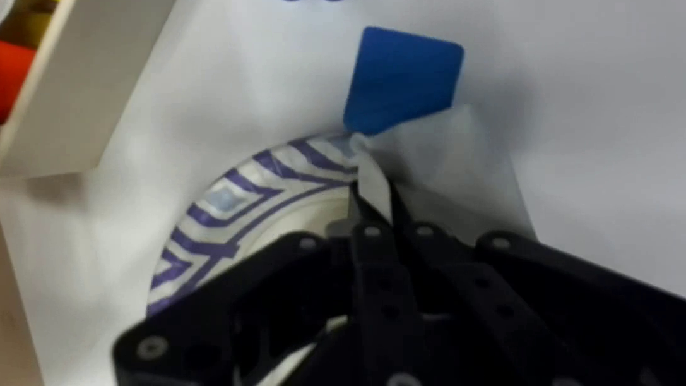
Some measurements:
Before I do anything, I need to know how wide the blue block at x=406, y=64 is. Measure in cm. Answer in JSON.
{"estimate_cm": 3.2}
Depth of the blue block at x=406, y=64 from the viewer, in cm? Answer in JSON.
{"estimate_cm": 14.0}
